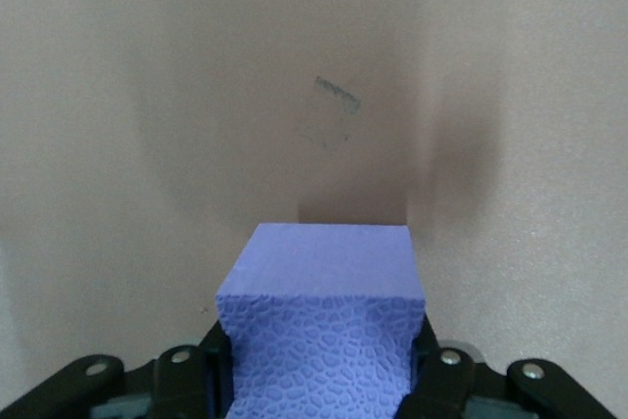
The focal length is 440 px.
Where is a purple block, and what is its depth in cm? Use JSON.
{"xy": [322, 303], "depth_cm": 12.5}
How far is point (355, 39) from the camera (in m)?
0.165
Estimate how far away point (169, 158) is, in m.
0.191
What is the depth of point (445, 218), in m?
0.174
